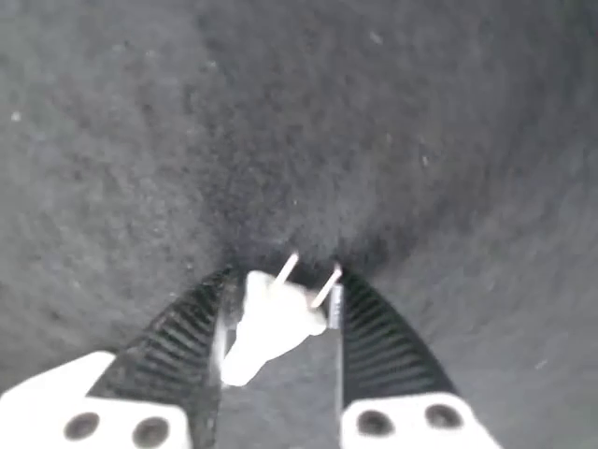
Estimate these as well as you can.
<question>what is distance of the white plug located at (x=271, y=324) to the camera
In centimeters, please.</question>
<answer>11.6 cm</answer>
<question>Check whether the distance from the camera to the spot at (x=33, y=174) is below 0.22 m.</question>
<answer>Yes</answer>
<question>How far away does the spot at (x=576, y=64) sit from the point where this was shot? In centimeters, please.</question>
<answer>7.8 cm</answer>
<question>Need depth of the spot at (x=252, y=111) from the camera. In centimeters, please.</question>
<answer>8.2 cm</answer>
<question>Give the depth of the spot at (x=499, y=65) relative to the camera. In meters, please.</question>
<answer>0.078 m</answer>
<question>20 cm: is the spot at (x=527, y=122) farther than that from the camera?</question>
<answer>No</answer>
